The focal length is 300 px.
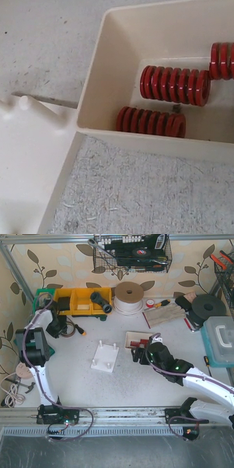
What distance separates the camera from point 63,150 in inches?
11.41

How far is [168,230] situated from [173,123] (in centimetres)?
8.3

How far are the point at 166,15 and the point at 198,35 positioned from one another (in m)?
0.036

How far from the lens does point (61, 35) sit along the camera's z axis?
0.364 meters

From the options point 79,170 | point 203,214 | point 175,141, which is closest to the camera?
point 175,141

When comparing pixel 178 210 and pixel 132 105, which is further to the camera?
pixel 132 105

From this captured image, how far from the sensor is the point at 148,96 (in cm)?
26.3

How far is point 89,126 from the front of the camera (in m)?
0.235

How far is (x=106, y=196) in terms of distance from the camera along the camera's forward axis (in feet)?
0.878

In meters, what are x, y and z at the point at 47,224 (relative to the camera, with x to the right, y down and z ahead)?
(-0.065, 0.100, 0.274)

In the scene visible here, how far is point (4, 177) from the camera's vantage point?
0.305m

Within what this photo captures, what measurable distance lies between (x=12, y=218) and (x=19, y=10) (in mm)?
287

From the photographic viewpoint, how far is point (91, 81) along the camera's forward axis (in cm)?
23.6

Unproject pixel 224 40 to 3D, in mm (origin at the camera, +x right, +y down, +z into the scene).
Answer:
(88, -63, 257)

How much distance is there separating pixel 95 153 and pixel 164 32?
0.412 ft

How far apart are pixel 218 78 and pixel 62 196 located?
174 mm

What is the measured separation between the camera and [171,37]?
0.890ft

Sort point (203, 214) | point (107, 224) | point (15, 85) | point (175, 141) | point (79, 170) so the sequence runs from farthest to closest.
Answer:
point (15, 85)
point (79, 170)
point (107, 224)
point (203, 214)
point (175, 141)

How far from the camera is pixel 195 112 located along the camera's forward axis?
26.3 centimetres

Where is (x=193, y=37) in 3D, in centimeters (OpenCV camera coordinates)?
(6.5, -6.8, 26.5)

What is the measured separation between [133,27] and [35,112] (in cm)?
11.2

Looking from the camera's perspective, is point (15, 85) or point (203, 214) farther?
point (15, 85)

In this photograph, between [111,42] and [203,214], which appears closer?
[203,214]
